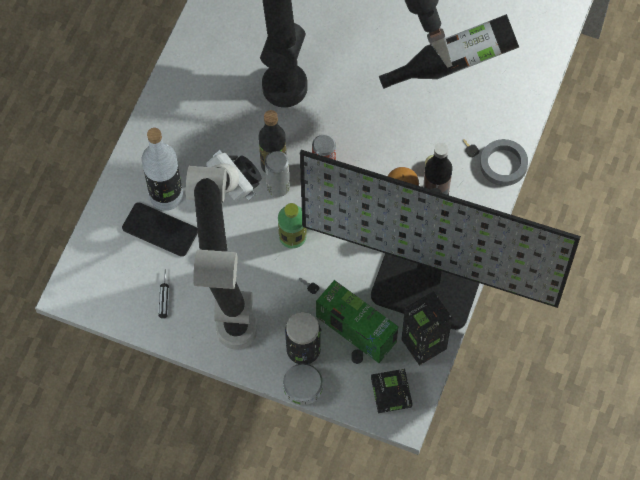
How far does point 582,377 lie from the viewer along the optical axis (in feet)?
14.884

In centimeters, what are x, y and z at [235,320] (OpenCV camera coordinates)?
(-17.8, 16.9, 366.7)

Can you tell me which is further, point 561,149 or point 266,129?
point 561,149

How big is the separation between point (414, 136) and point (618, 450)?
3.440 ft

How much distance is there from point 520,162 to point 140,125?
2.880 ft

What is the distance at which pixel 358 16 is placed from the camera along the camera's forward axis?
13.590 ft

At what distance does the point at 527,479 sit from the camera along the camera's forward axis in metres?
4.425

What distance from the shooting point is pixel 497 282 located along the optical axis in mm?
3711

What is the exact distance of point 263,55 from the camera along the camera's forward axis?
3.860 m

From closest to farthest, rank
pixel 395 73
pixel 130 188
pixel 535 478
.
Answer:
pixel 395 73 < pixel 130 188 < pixel 535 478

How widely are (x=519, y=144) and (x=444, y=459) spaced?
922 mm

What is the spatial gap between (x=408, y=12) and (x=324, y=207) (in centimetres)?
70.0

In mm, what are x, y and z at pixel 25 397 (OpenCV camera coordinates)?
(-765, 409, 4522)

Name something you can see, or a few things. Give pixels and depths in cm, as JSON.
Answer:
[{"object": "box", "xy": [356, 321], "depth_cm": 372.1}, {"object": "phone", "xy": [160, 229], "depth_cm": 390.8}]

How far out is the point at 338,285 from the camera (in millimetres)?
3756

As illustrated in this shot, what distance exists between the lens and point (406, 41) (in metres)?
4.114

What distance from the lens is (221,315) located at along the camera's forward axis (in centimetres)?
365.9

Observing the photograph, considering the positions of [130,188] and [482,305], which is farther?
[482,305]
